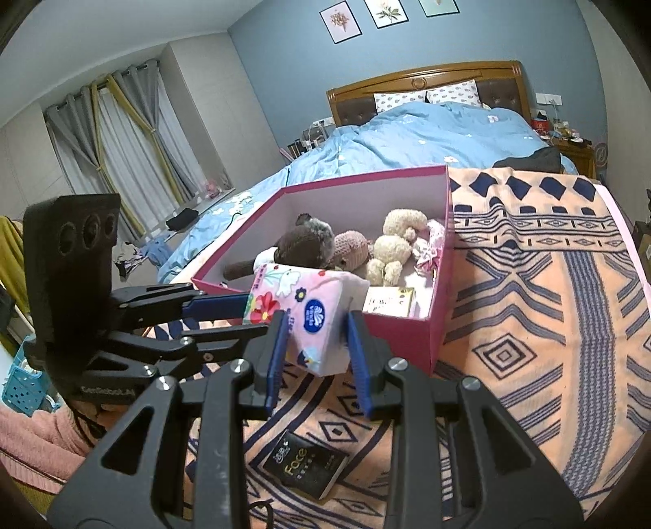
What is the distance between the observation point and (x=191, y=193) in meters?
2.388

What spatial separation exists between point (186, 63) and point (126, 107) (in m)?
0.744

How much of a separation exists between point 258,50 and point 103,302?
299.5cm

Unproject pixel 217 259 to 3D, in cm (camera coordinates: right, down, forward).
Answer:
(-13.9, 0.5, 33.8)

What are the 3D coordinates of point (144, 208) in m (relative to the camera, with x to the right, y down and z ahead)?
(-1.708, -0.471, 2.045)

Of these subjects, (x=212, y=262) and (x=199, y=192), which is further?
(x=199, y=192)

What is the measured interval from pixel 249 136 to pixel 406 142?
194.9cm

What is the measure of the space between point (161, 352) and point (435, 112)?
167.0 cm

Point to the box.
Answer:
(438, 322)

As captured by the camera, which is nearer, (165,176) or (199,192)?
(165,176)

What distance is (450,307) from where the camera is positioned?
0.803 ft

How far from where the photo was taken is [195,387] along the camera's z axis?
6.9 cm

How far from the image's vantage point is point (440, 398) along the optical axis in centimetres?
6.1

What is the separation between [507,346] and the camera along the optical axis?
0.572ft

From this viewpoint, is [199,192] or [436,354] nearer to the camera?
[436,354]

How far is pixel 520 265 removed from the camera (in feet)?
0.741

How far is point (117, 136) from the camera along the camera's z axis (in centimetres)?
166.7

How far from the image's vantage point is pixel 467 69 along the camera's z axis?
1.205 metres
